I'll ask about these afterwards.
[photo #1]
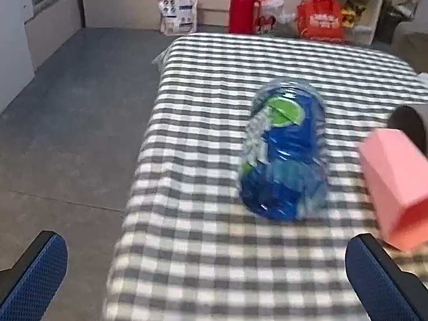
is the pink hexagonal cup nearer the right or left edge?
right
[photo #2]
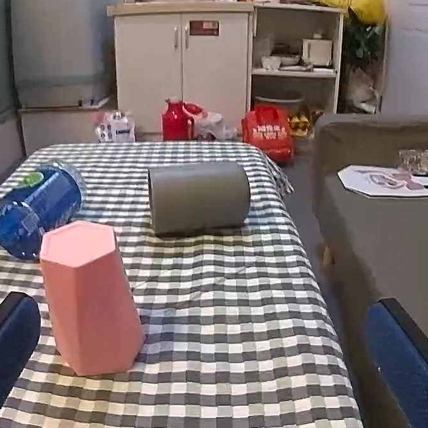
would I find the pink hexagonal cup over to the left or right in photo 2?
left
